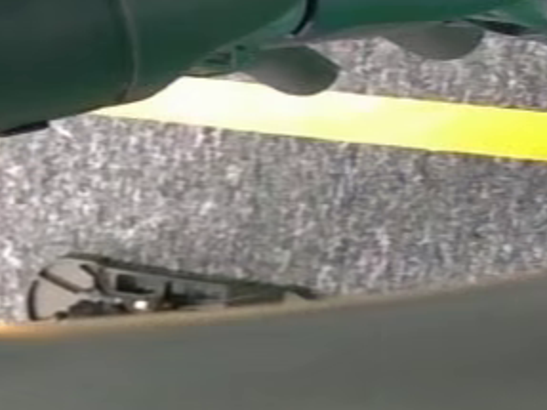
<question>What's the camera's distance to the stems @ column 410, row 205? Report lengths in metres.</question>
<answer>I can't find the stems in this picture.</answer>
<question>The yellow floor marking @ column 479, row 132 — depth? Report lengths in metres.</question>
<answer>0.197 meters.</answer>
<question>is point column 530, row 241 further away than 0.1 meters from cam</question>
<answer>Yep.</answer>
